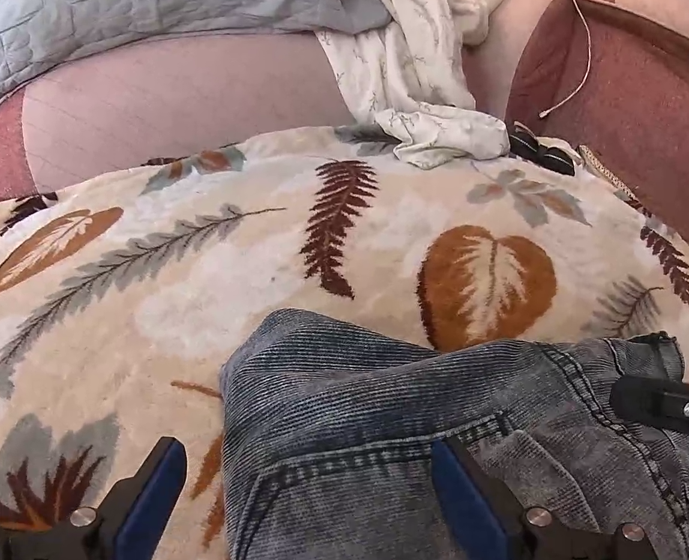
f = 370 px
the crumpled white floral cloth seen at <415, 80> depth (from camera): 0.45m
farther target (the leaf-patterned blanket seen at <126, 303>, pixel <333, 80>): pixel <333, 80>
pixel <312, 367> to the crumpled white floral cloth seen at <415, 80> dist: 0.46m
